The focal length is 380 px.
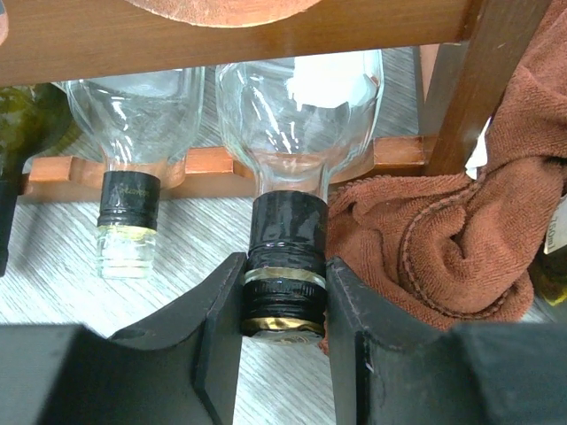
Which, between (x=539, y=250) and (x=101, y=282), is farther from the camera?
(x=101, y=282)

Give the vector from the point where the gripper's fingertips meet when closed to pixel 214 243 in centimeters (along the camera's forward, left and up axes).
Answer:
(7.8, 4.0, 0.1)

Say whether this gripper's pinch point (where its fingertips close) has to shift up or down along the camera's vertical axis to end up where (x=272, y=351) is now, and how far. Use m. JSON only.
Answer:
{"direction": "down", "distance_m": 0.053}

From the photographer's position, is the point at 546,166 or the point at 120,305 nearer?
the point at 546,166

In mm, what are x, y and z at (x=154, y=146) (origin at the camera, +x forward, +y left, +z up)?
(207, 69, 35)

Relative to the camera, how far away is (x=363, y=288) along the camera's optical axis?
0.347 ft

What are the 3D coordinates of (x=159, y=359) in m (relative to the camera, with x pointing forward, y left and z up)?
(0.053, 0.017, -0.020)

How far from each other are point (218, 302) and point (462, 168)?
0.416ft

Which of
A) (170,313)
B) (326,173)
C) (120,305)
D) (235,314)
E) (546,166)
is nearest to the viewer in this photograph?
(170,313)

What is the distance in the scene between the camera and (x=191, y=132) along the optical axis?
8.50 inches

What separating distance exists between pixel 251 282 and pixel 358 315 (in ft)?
0.162

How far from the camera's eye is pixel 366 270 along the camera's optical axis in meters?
0.178

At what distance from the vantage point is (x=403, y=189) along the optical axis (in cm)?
17.5

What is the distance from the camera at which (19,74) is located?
12.9 cm

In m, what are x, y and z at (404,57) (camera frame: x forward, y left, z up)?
(0.241, -0.077, 0.098)

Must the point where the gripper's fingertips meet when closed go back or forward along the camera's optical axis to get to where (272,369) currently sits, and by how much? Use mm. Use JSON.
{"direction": "forward", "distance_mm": 48}

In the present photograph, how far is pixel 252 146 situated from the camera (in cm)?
13.9

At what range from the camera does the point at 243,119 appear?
14.0 centimetres

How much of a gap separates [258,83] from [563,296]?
0.151m

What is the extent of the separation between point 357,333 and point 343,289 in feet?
0.099

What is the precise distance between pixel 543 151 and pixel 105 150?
0.210m

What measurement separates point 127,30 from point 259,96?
0.046 metres

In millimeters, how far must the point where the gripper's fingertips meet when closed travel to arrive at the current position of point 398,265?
58

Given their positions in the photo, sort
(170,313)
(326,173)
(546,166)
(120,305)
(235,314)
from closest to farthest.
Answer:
(170,313)
(235,314)
(326,173)
(546,166)
(120,305)

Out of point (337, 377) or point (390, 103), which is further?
point (390, 103)

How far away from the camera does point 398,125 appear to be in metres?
0.226

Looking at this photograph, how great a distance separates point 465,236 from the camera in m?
0.165
